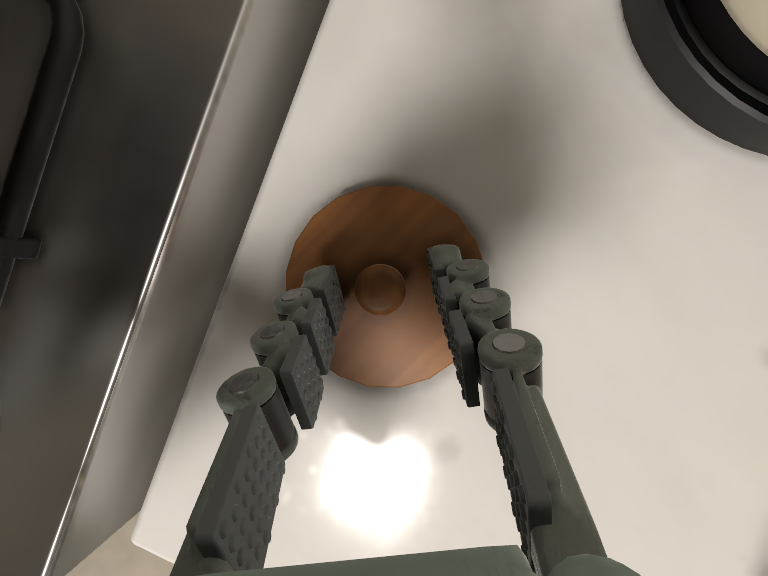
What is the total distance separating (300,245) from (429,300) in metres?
0.066

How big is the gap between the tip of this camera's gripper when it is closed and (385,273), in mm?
13

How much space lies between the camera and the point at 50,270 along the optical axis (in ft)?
0.541

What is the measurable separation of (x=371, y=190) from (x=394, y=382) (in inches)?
3.57

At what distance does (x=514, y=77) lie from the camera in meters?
0.179

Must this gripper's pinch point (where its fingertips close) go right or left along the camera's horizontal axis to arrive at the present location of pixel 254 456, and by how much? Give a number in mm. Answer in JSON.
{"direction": "left", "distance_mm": 29}

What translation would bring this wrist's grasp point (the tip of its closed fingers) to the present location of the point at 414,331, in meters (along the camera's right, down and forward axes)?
(0.014, 0.016, 0.027)

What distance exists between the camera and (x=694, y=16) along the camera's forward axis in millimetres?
152

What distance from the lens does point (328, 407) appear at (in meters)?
0.196

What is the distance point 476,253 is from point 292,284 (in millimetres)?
88

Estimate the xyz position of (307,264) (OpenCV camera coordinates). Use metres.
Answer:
(-0.036, -0.011, 0.180)

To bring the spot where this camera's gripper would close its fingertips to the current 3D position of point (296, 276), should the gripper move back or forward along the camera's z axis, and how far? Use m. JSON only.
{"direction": "forward", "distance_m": 0.031}

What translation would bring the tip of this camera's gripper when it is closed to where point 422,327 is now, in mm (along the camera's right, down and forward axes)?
(18, 14, 27)

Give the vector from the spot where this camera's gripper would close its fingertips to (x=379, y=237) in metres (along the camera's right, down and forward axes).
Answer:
(-0.002, -0.028, 0.026)

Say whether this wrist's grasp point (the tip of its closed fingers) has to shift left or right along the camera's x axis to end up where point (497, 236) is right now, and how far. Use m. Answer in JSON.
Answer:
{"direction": "right", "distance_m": 0.055}

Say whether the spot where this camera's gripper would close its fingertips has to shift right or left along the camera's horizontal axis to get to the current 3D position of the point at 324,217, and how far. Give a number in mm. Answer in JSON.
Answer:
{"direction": "left", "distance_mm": 28}

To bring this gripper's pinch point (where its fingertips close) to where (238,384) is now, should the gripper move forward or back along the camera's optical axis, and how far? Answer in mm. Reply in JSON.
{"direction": "back", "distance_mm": 53}

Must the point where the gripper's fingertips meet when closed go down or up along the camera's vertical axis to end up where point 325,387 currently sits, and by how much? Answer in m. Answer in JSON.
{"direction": "down", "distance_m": 0.047}

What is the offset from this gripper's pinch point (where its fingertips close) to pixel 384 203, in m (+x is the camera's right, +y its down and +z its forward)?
(0.000, -0.044, 0.025)

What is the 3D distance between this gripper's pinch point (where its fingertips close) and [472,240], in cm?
5.3
